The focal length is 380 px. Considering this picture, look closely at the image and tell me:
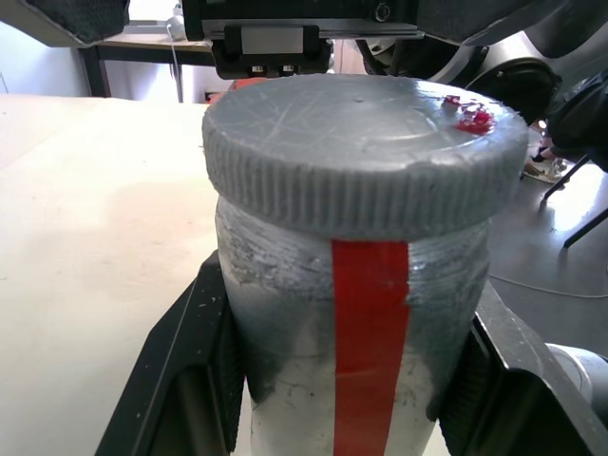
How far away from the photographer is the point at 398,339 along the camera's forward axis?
5.6cm

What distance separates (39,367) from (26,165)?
0.952 ft

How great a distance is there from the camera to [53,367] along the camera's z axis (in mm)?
194

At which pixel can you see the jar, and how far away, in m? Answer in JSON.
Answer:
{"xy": [351, 324], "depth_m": 0.055}

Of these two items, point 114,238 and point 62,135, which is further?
point 62,135

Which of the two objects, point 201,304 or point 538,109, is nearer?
point 201,304

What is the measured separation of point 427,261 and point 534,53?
25.5 cm

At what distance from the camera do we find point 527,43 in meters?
0.239

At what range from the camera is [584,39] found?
23.3cm

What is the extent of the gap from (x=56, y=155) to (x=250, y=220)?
462mm

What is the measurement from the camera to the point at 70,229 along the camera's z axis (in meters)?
0.299

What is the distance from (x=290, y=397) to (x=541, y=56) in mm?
272

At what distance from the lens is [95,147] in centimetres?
44.8

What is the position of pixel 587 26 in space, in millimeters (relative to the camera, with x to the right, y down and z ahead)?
(173, -124, 226)

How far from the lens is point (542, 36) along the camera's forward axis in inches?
9.33

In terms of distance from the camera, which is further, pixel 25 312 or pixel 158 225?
pixel 158 225

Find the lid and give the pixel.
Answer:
[366,153]

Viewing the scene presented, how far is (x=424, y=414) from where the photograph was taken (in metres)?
0.068

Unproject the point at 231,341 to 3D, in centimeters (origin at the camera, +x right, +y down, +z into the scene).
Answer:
(-1.3, 2.0, 6.7)
